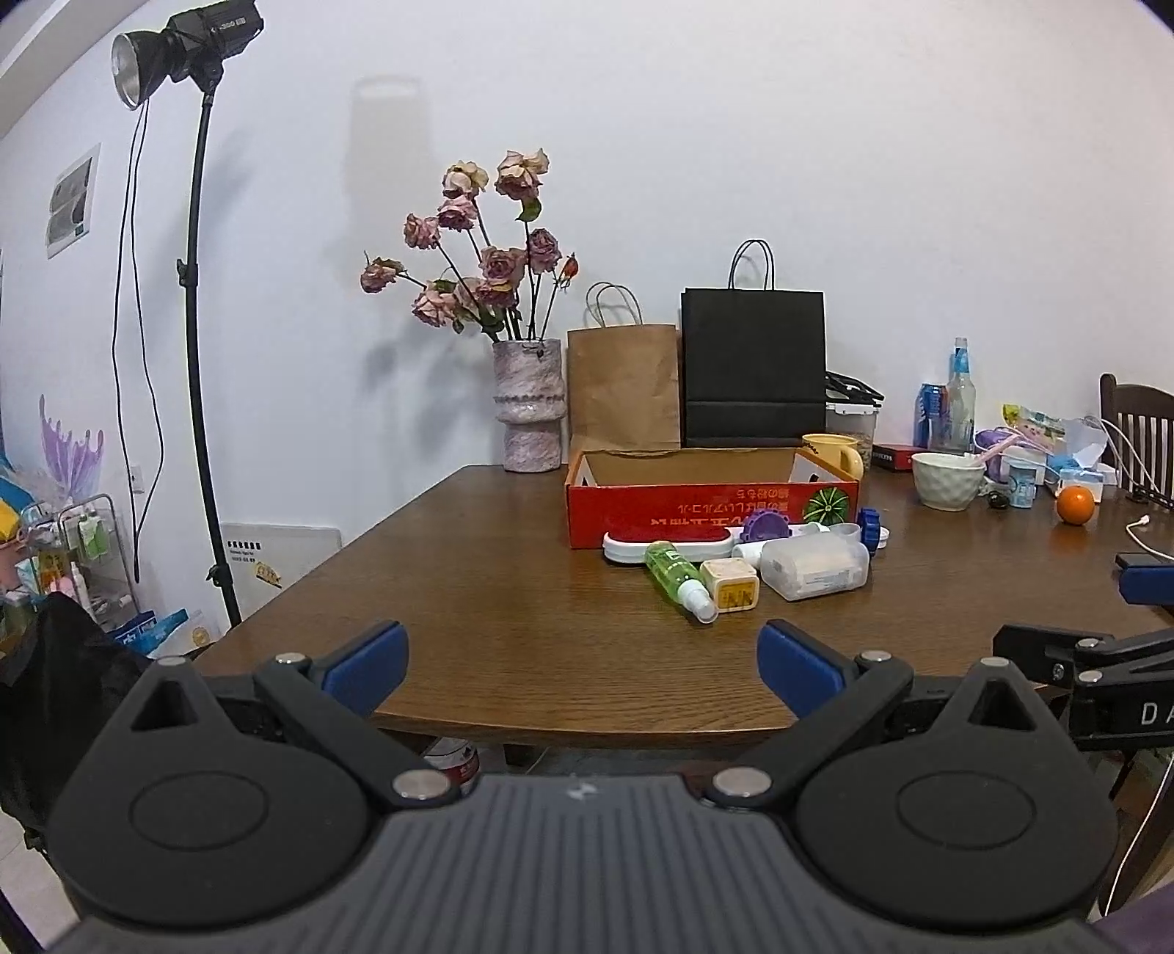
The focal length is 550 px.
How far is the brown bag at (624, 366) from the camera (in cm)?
104.1
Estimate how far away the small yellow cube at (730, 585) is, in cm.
46.9
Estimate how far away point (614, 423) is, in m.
1.004
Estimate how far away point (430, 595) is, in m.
0.493
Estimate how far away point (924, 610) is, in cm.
40.5
